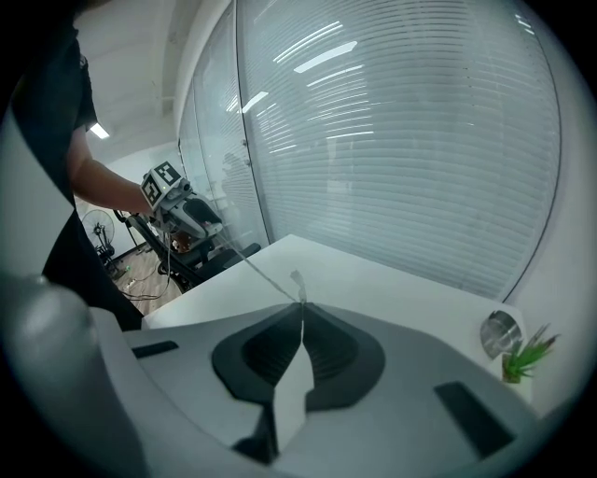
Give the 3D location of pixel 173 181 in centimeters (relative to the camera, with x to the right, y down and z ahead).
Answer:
(-27.9, -11.6, 23.5)

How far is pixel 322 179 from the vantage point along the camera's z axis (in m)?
0.457

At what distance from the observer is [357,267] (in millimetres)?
356

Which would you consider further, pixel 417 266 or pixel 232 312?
pixel 417 266

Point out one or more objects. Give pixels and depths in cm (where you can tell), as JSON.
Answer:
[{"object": "thin tape", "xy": [263, 275], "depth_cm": 37.8}, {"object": "small metal dish", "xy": [502, 331]}, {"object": "little green plant", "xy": [525, 359]}]

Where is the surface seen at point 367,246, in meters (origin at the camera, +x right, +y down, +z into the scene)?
(0.217, 0.038, 0.441)

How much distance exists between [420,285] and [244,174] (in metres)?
0.917

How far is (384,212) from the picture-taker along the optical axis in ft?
1.180

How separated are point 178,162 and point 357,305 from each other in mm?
4433

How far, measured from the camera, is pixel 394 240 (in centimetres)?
37.0

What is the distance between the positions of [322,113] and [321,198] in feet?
0.912

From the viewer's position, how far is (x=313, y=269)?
377mm

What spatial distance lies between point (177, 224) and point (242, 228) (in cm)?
90.5

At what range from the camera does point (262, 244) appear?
953 mm

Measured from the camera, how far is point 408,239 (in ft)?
1.110

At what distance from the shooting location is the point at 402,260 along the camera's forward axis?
37.0 centimetres

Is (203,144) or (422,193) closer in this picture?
(422,193)

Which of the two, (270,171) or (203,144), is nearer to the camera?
(270,171)
